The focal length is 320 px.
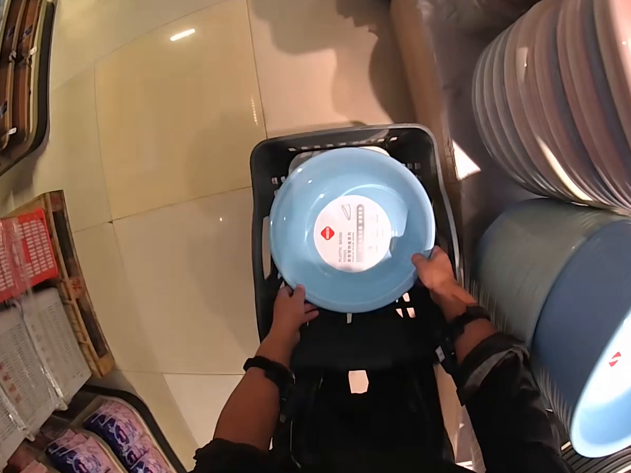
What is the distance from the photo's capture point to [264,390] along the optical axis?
0.412 metres

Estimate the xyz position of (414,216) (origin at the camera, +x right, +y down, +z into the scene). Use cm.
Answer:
(21.6, -4.5, 68.2)

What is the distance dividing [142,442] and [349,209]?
163.5 cm

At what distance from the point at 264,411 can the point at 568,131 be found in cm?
54.5

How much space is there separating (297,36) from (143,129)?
70.3 cm

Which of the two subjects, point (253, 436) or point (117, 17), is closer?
point (253, 436)

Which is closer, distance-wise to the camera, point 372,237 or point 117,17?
point 372,237

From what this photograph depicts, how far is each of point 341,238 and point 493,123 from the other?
0.405 metres

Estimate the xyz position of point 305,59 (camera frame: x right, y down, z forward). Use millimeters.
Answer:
(-36, -629, 1021)

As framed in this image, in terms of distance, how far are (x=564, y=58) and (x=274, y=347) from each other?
0.578 metres

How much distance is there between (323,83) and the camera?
3.411 ft

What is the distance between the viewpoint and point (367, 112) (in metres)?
1.046

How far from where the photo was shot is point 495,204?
63.6 cm

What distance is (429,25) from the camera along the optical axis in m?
0.603

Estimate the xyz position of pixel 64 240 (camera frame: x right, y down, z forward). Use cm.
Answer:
(-124.2, -0.1, 124.0)

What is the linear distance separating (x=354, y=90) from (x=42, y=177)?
1564 millimetres

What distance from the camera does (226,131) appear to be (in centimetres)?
110.1

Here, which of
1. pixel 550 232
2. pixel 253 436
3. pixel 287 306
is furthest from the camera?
pixel 287 306

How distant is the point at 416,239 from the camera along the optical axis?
0.683m

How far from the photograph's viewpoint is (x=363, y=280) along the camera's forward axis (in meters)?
0.681

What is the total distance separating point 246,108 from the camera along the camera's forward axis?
1077 mm

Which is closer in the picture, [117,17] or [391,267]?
[391,267]

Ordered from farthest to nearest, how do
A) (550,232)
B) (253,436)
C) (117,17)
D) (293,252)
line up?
(117,17)
(293,252)
(550,232)
(253,436)
